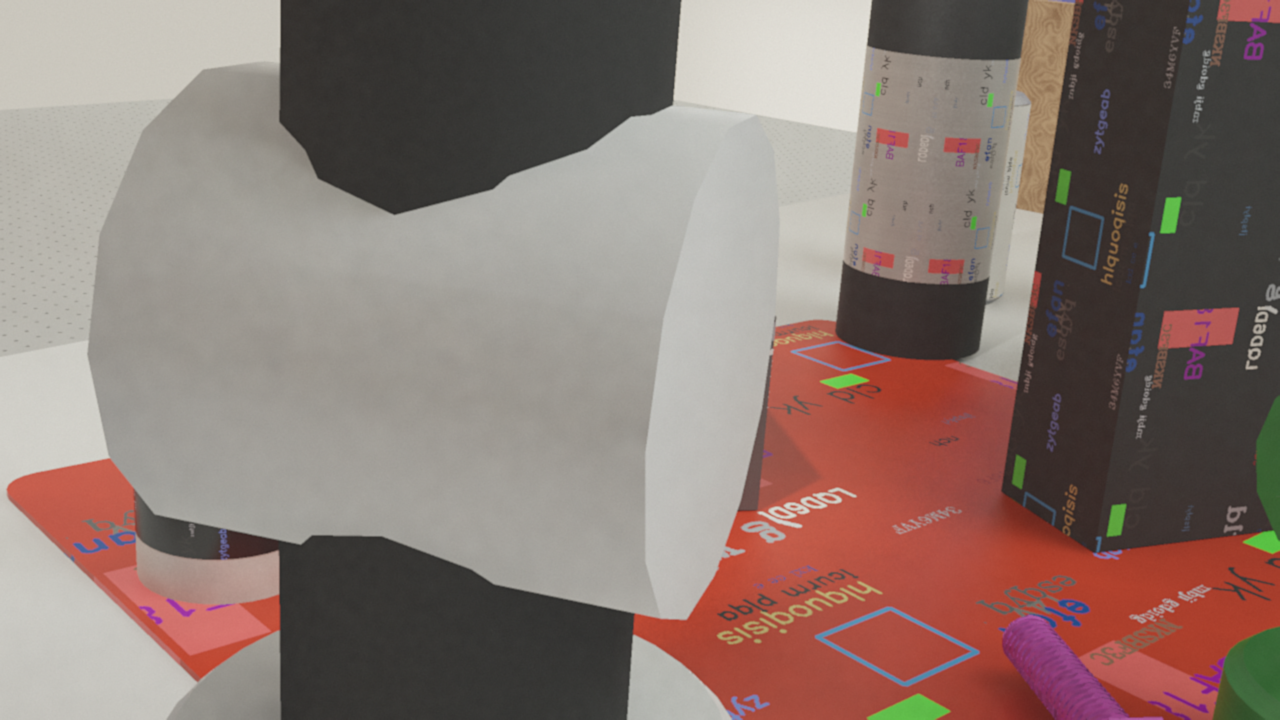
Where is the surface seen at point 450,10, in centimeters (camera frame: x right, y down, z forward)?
(-3.2, -5.9, 24.8)

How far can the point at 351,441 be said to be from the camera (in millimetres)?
261

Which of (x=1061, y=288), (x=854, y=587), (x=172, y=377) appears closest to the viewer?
(x=172, y=377)

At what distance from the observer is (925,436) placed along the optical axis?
24.98 inches

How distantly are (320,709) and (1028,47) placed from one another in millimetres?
958

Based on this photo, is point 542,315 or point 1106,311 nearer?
point 542,315

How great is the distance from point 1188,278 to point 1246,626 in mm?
118

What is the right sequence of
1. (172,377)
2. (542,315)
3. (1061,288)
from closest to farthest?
1. (542,315)
2. (172,377)
3. (1061,288)

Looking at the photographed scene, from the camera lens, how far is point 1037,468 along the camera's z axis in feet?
1.82

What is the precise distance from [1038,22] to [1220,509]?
25.94 inches

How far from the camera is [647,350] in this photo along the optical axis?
0.791ft

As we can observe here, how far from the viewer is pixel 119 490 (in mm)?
525

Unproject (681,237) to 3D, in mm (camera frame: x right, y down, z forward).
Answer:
(7, -20, 245)

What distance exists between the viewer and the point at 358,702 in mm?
290

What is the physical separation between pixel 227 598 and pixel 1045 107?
84.9 cm

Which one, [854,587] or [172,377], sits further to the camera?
[854,587]

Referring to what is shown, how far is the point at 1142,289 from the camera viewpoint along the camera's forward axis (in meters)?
0.50

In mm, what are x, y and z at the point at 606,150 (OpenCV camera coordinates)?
(-6, -37, 261)

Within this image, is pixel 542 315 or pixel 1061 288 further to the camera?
pixel 1061 288

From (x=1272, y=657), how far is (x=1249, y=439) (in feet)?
0.56

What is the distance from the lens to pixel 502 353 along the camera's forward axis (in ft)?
0.81

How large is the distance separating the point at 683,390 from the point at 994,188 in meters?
0.51

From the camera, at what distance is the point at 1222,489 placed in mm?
541
